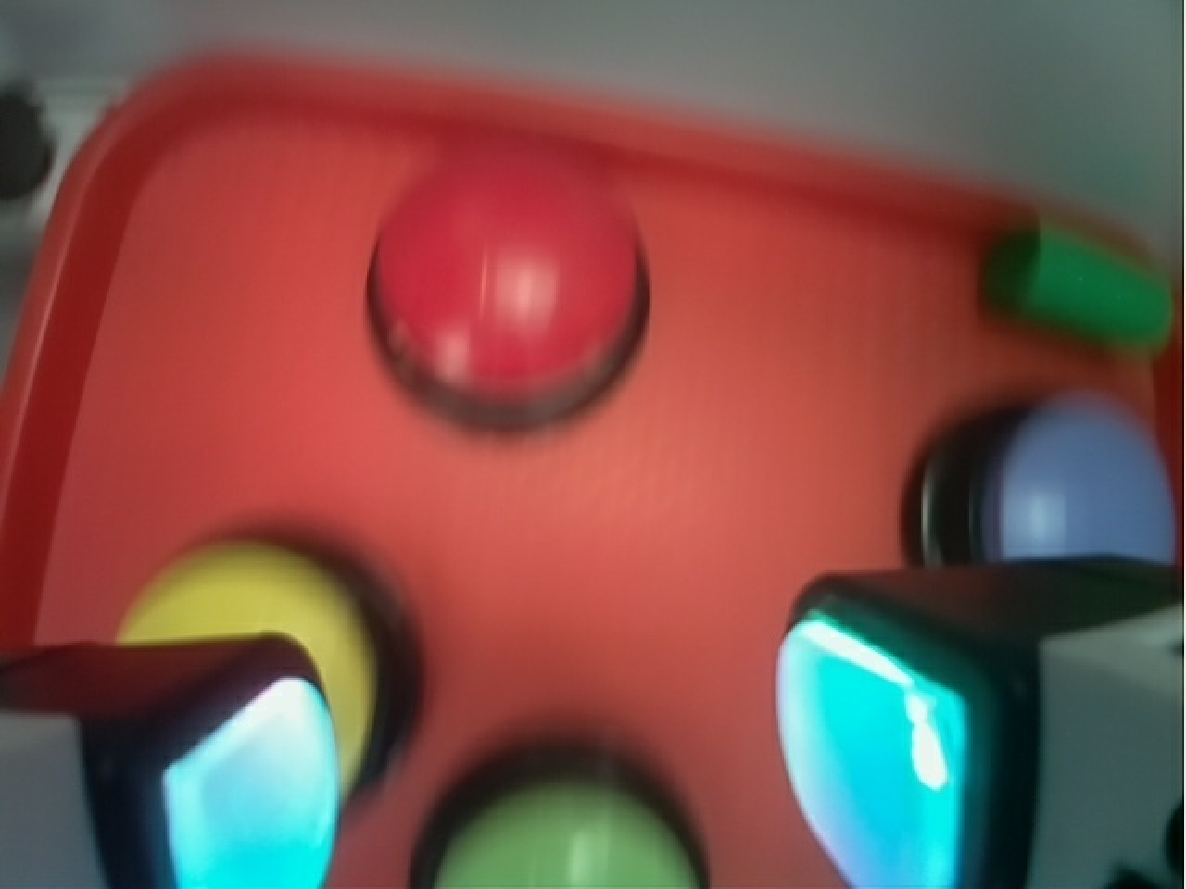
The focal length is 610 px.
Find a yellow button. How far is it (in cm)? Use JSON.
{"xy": [245, 588], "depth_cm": 14.9}
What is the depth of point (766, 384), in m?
0.200
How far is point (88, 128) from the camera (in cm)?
19.9
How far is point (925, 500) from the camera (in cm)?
18.9
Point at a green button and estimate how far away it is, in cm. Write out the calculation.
Location: (558, 834)
Edges: (458, 834), (673, 834)
Apparent size = 673 - 458 = 215 px
Real size ≈ 5.4 cm
Depth = focal length * real size / apparent size = 610 * 5.4 / 215 = 15.3 cm
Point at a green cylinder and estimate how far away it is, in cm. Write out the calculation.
Location: (1051, 278)
Edges: (1066, 331), (1096, 243)
Apparent size = sqrt((1096 - 1066)^2 + (331 - 243)^2) = 93 px
Real size ≈ 3.0 cm
Depth = focal length * real size / apparent size = 610 * 3.0 / 93 = 19.7 cm
